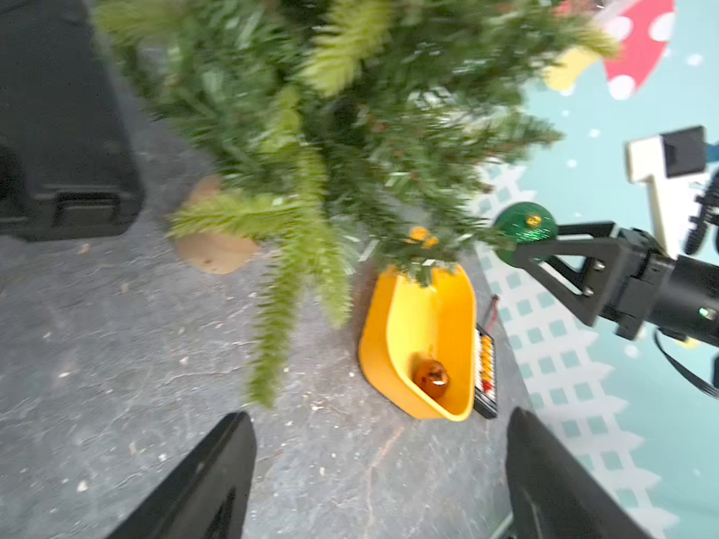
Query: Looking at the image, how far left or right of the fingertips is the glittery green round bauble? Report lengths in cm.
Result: Right: 13.6 centimeters.
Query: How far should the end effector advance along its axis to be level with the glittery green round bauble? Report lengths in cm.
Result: 23.8 centimeters.
